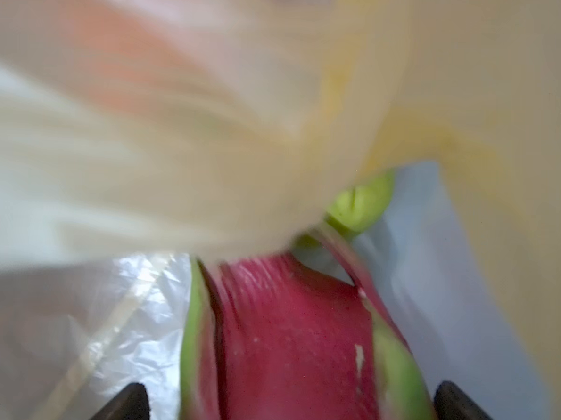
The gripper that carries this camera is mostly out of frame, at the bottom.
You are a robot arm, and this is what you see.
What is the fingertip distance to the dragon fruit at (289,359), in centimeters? Roughly 1.6 centimeters.
